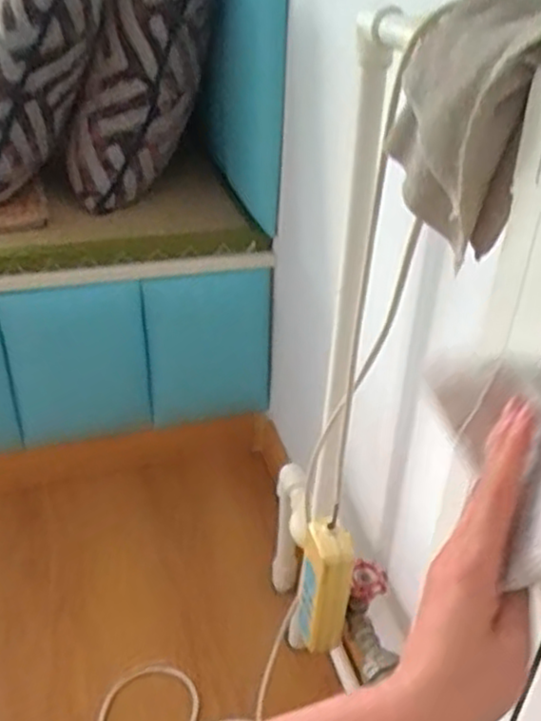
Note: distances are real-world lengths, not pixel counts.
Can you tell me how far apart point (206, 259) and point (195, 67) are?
1.057 feet

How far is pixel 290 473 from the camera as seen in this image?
1056mm

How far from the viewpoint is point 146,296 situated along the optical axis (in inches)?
49.37

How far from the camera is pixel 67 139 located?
4.233 ft

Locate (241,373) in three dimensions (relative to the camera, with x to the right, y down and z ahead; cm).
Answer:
(-5.3, 2.5, 140.7)

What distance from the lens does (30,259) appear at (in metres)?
1.19

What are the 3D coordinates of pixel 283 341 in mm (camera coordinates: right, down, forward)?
(25, -36, 1371)

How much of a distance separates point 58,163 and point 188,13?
350 mm

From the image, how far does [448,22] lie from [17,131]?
0.86 metres

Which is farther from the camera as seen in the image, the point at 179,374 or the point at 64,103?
the point at 179,374

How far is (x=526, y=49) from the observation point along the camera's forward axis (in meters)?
0.36

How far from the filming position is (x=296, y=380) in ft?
4.66

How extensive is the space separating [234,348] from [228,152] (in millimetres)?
350

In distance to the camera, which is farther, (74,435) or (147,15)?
(74,435)

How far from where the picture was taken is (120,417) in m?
1.40

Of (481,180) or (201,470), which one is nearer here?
(481,180)

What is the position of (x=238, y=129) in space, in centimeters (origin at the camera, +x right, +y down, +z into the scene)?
(-5.4, -39.0, 124.5)

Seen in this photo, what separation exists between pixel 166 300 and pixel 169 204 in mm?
172

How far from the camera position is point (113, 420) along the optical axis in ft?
4.60

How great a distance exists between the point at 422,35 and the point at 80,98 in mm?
881

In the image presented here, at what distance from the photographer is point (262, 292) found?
1308 mm

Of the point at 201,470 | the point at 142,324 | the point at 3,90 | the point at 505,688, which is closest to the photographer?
the point at 505,688

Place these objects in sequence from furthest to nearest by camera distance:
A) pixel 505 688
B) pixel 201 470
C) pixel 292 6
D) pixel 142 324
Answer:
pixel 201 470 > pixel 142 324 > pixel 292 6 > pixel 505 688
